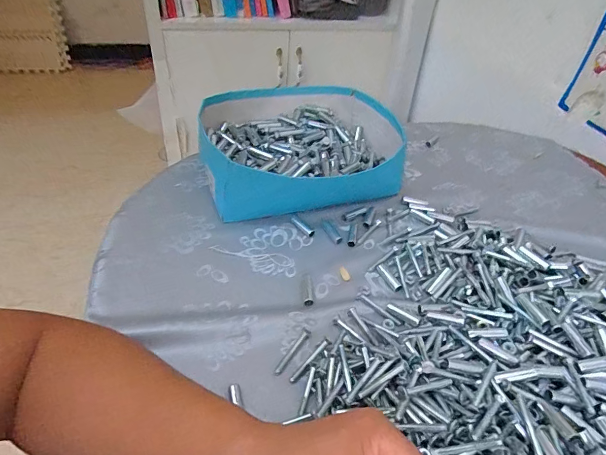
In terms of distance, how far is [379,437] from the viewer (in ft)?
0.781

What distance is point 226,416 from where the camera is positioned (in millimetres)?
265

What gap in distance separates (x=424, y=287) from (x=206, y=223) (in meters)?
0.293

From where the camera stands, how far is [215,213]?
20.75 inches

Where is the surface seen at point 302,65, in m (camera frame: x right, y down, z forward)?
(-0.002, -0.522, 1.237)

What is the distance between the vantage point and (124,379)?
0.285 metres

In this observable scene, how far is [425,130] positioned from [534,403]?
1.820ft

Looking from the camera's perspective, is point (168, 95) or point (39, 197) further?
point (39, 197)

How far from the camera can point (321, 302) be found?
43.5 centimetres

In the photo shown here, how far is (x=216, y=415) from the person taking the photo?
0.870ft

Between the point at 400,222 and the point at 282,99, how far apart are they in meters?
0.294

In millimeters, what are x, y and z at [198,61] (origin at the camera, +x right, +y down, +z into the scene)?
(-324, -514, 1188)

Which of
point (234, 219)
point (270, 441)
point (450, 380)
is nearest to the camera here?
point (270, 441)

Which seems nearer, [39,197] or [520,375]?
[520,375]

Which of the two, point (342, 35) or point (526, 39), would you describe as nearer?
point (526, 39)

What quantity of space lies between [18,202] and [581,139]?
1.910m

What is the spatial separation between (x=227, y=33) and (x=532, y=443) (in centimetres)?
114.0

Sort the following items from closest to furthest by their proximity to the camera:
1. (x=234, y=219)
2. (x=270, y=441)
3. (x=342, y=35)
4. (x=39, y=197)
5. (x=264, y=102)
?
1. (x=270, y=441)
2. (x=234, y=219)
3. (x=264, y=102)
4. (x=342, y=35)
5. (x=39, y=197)

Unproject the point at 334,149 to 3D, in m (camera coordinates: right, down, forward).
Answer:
(0.049, -0.121, 0.599)

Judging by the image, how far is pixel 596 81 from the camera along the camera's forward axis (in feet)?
2.402

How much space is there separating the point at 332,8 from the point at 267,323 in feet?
3.722

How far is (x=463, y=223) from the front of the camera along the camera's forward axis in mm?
545

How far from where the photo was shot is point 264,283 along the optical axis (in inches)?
17.83
